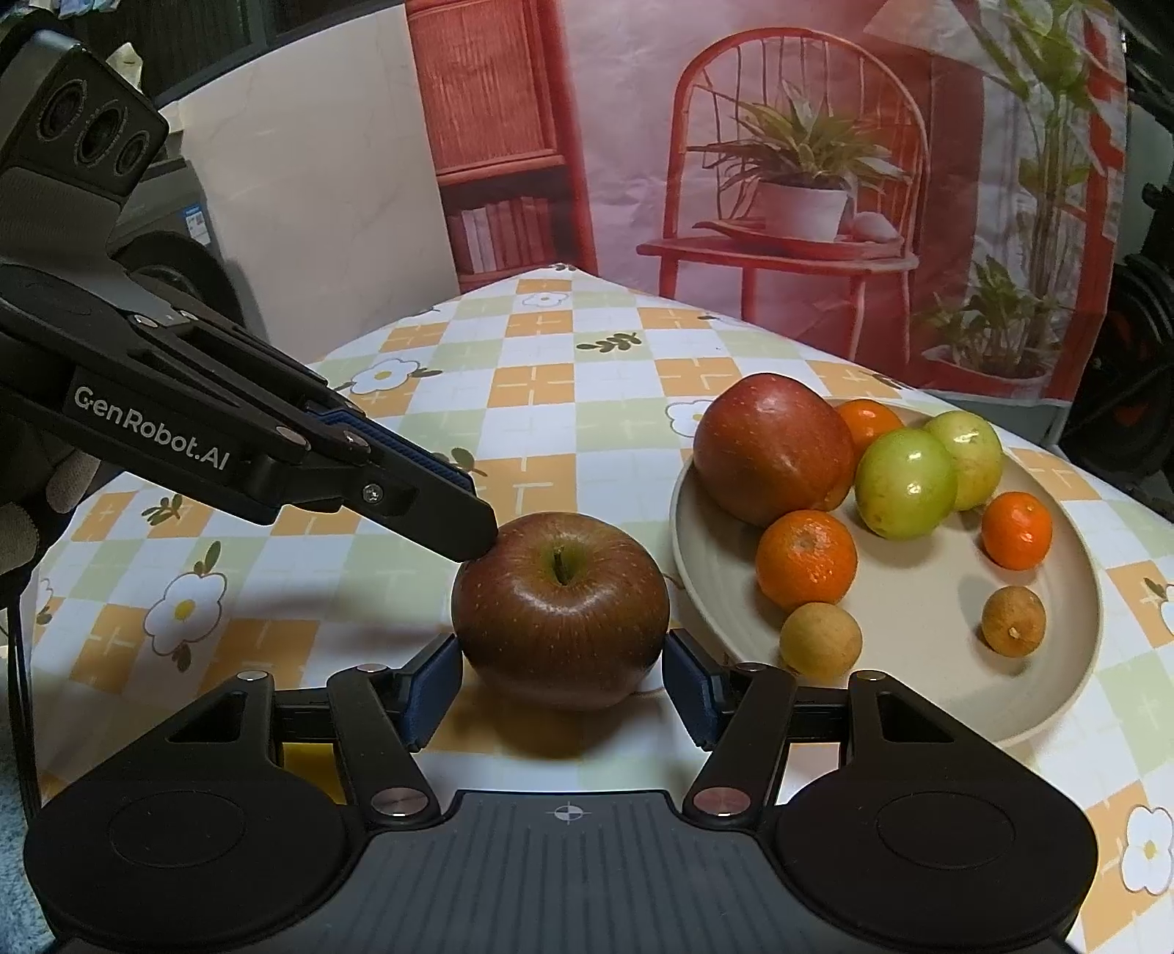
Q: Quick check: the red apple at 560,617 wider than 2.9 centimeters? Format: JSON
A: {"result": true}
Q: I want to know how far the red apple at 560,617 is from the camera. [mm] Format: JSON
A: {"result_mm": 126}
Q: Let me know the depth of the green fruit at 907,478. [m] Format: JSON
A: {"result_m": 0.19}
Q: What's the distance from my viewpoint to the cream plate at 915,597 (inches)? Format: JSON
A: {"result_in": 7}
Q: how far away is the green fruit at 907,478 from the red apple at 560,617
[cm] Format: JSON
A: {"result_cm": 15}
